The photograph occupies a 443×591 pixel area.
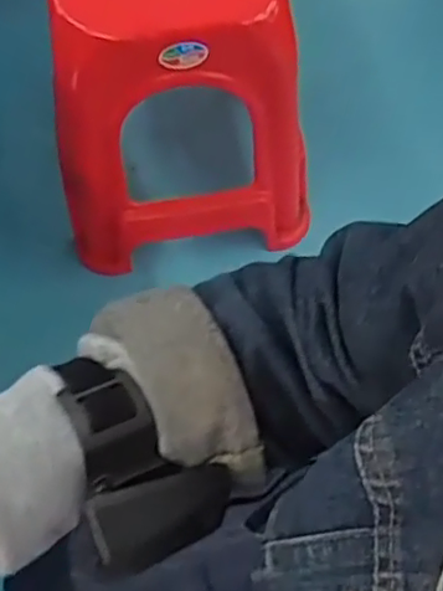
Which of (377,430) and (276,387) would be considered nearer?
(377,430)

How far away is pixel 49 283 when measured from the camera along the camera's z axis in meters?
1.509

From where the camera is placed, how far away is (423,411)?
0.770 feet

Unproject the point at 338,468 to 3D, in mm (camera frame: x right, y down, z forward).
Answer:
(42, 62, 265)

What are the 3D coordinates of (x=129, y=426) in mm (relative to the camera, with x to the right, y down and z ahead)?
(-40, 58, 327)

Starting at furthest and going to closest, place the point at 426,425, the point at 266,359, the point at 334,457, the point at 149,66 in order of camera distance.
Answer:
the point at 149,66
the point at 266,359
the point at 334,457
the point at 426,425

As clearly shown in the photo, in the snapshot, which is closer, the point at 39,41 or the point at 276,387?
the point at 276,387

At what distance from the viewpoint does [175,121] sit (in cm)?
123.6

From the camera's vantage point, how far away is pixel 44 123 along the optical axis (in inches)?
54.35

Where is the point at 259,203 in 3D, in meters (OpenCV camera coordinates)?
(0.061, -0.146, 1.168)

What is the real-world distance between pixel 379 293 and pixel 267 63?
725 mm

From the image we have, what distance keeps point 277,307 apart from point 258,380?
3.6 cm

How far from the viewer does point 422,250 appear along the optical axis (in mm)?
293

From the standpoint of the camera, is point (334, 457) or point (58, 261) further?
point (58, 261)

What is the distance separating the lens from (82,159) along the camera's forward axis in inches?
43.88

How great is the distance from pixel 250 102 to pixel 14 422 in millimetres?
784

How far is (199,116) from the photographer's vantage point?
122.1 centimetres

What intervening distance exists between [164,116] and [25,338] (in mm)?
546

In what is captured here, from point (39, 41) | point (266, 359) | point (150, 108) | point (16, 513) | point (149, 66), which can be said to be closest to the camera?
point (16, 513)

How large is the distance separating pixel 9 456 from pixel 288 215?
1029mm

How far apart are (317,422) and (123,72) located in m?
0.708

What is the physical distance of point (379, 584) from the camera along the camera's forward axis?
244 mm

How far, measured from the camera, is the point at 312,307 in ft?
1.096
